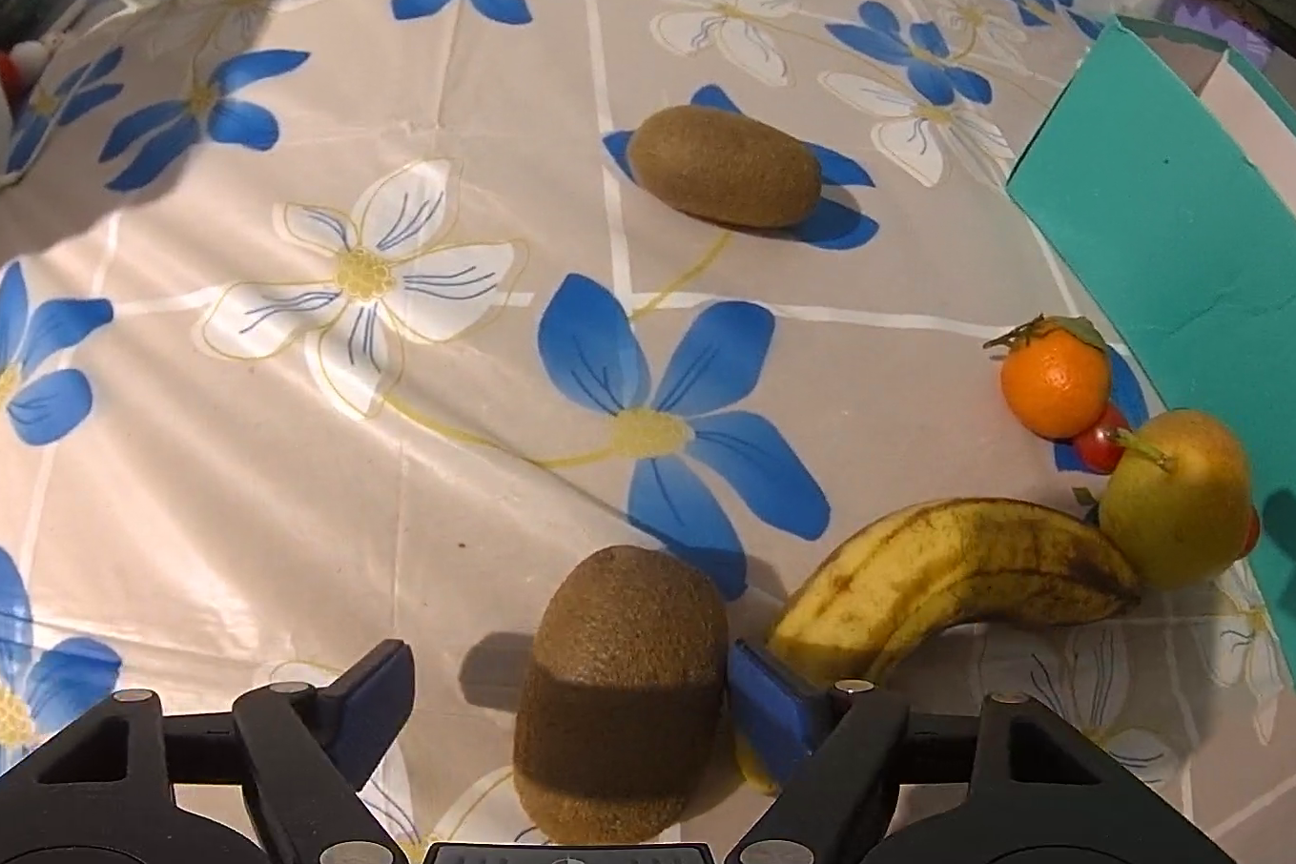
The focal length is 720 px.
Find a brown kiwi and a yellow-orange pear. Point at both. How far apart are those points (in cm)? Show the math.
Brown kiwi: pixel (621, 699), depth ≈ 14.5 cm
Yellow-orange pear: pixel (1180, 500), depth ≈ 15.5 cm
Gap in the image plane ≈ 17.7 cm
Depth gap = 15.5 − 14.5 = 1.0 cm
Straight-line distance = √(gap in the image plane² + depth gap²) = √(17.7² + 1.0²) = 17.7 cm
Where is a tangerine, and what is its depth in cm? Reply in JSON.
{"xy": [1055, 380], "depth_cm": 19.1}
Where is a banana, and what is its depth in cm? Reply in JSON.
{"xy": [955, 580], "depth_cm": 16.1}
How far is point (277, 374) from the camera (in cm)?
21.0
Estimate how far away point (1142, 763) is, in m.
0.172
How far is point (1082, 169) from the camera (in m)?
0.223
